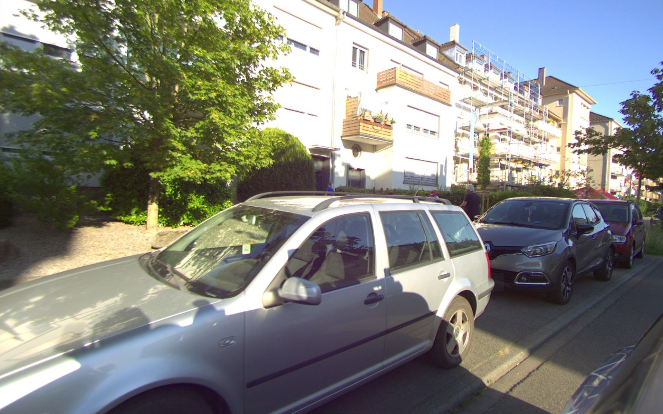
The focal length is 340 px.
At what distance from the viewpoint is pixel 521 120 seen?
3030cm

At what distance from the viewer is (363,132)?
1741cm

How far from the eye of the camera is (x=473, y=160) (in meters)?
25.3

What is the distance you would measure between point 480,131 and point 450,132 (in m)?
4.15

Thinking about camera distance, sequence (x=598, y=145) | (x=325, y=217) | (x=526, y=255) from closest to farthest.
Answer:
(x=325, y=217)
(x=526, y=255)
(x=598, y=145)

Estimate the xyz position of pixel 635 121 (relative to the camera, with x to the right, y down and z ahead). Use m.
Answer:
(11.47, -2.90, 12.73)

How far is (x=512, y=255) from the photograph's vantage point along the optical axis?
4964 millimetres

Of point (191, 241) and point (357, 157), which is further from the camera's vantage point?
point (357, 157)

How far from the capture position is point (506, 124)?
28628mm

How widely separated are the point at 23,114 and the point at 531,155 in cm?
3226

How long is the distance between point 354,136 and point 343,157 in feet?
4.12

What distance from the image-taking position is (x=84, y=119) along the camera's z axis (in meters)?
7.67

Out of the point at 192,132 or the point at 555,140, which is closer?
the point at 192,132

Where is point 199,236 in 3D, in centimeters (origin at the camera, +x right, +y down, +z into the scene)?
(-110, 28, 297)

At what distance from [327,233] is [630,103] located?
1524 cm

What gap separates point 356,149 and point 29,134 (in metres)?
15.3

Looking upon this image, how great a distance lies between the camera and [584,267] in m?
5.59

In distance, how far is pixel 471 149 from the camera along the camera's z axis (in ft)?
81.9

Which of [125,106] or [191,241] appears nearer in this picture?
[191,241]

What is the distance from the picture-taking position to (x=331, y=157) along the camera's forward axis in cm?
1807

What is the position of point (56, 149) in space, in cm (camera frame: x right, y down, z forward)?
(-567, -107, 717)

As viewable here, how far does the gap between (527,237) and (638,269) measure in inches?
200

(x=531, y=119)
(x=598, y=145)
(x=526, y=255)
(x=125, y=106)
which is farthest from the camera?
(x=531, y=119)
